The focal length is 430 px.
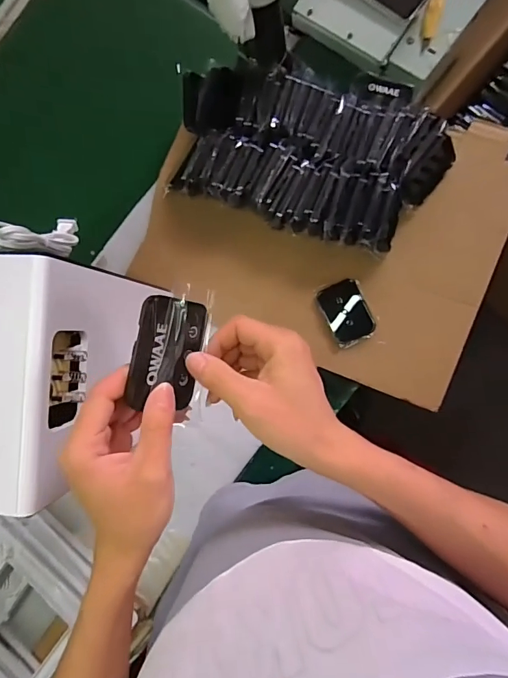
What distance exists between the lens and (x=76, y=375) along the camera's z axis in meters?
0.401

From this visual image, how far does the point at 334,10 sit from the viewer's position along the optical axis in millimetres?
611

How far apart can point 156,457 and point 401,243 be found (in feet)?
1.546

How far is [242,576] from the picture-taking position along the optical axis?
0.297m

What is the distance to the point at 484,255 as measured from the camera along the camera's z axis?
581 millimetres

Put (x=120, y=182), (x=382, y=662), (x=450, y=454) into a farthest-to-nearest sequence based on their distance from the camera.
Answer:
(x=450, y=454) > (x=120, y=182) > (x=382, y=662)

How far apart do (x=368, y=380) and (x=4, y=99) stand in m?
0.834

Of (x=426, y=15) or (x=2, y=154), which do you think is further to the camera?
(x=2, y=154)

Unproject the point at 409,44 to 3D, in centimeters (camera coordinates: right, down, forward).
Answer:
(22.7, -43.3, 61.8)

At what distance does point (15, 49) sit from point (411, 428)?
1.691 metres

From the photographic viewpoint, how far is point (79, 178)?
928 millimetres

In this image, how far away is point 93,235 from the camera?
0.983 metres

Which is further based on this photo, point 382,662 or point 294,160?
point 294,160

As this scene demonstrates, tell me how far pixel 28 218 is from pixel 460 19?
0.853 metres

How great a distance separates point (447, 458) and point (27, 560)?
150.2 centimetres

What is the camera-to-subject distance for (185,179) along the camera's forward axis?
60.0 centimetres

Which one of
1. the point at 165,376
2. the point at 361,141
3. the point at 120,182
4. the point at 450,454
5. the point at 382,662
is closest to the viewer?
the point at 382,662

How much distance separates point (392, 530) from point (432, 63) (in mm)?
627

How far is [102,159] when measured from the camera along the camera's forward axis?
3.068ft

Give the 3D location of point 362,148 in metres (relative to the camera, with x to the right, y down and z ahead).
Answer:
(0.144, -0.255, 0.567)

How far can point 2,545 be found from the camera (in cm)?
60.5

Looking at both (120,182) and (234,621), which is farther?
(120,182)

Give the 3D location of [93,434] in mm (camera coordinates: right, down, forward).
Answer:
(-108, 63, 288)
